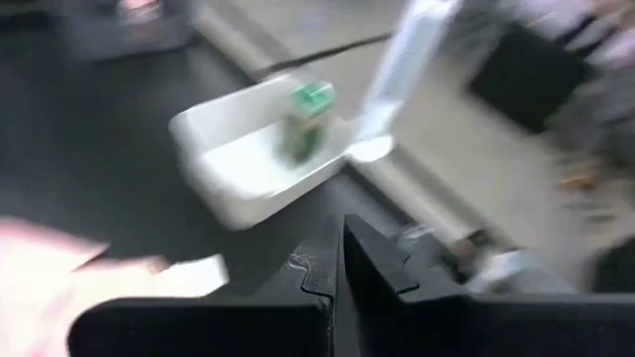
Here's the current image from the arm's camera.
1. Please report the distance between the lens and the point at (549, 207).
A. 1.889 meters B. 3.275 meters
A
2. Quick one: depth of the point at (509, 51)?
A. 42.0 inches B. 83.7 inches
B
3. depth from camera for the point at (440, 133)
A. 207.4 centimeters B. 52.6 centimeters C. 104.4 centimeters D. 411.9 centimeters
A
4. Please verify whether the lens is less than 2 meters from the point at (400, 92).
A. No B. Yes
B
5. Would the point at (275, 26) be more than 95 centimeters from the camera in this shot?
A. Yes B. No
A
